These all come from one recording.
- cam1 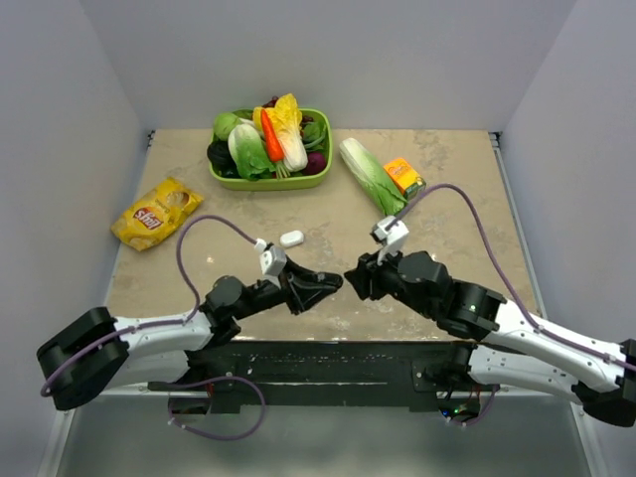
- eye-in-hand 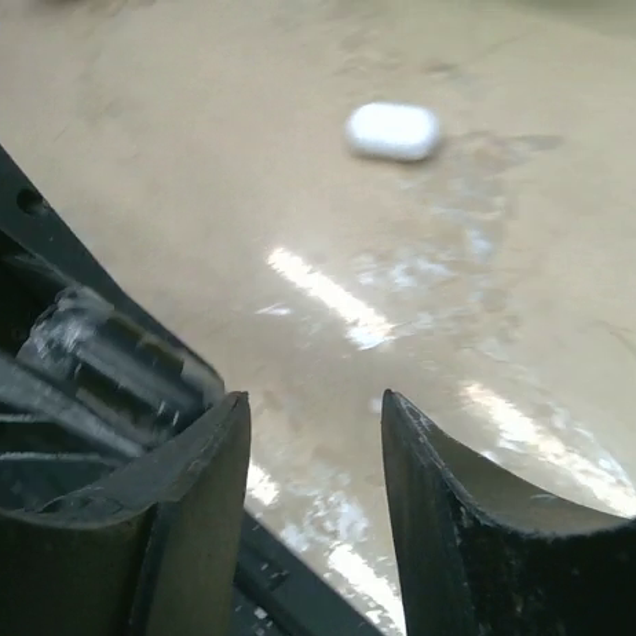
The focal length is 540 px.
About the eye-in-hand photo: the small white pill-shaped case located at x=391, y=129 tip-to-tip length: 7 cm
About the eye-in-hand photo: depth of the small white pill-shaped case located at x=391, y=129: 39 cm
